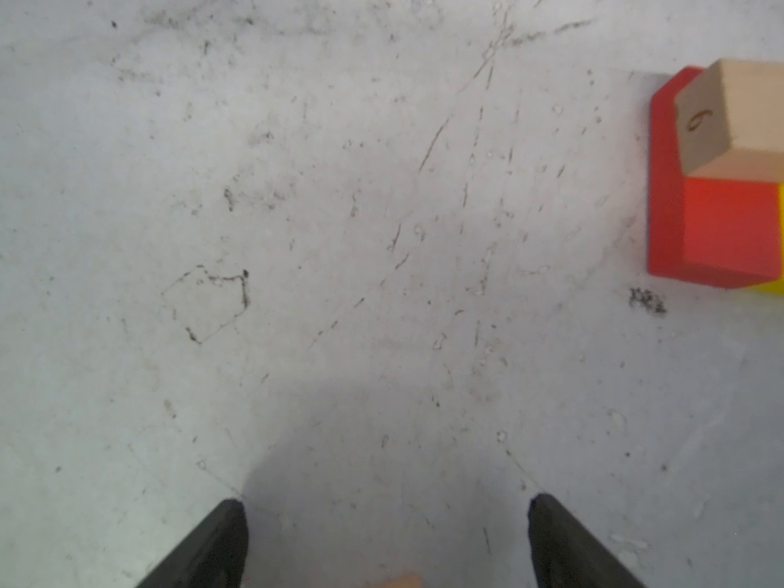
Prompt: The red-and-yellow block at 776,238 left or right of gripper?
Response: right

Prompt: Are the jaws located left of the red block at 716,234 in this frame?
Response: yes

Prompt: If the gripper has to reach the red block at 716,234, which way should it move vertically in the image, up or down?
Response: up

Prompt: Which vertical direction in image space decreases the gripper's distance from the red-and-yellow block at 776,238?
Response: up

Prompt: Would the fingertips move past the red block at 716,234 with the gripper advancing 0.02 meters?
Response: no

